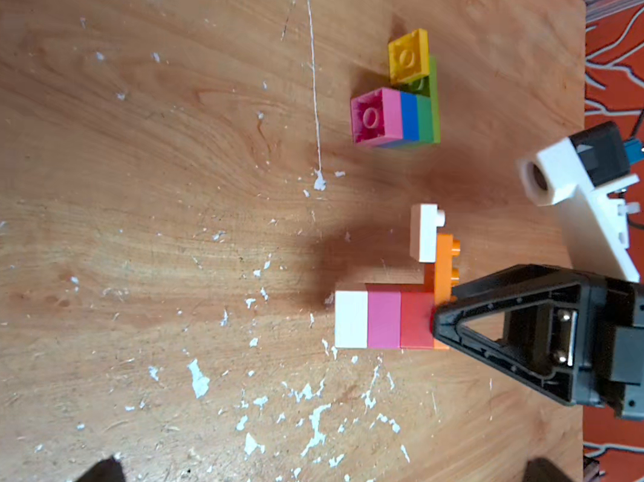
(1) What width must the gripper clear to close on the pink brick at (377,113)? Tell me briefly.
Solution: Close to 3.8 cm.
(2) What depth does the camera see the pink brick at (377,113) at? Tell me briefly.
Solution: Approximately 28.7 cm.
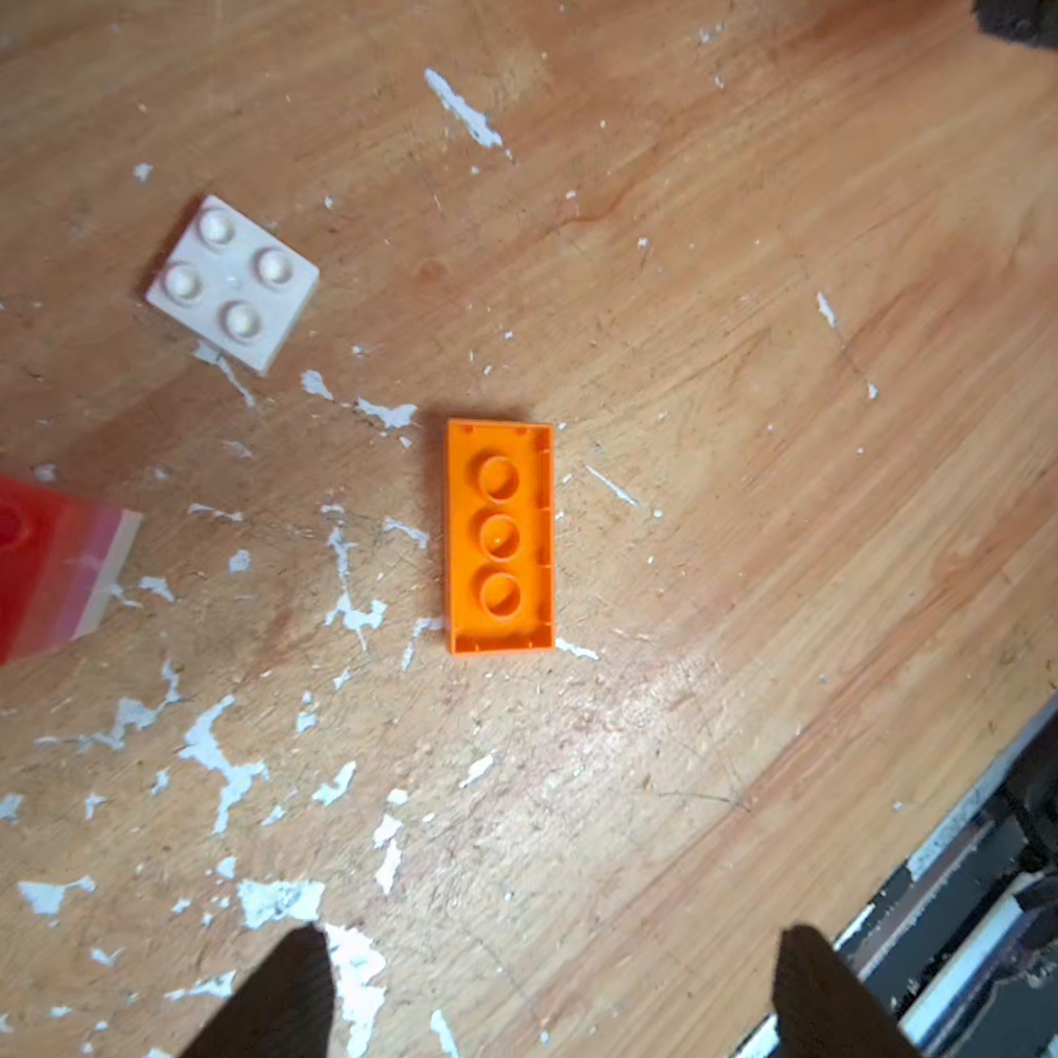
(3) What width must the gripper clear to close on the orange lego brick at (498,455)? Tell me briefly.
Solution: Close to 3.2 cm.
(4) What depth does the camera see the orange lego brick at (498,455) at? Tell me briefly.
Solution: Approximately 20.3 cm.
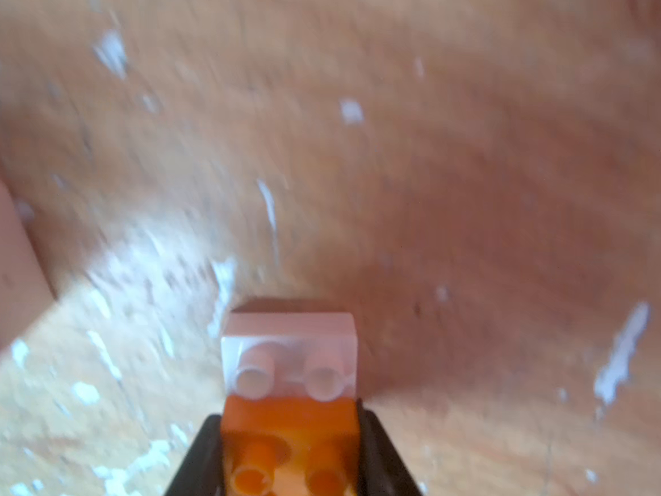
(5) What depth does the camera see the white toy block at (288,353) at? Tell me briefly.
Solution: Approximately 8.8 cm.
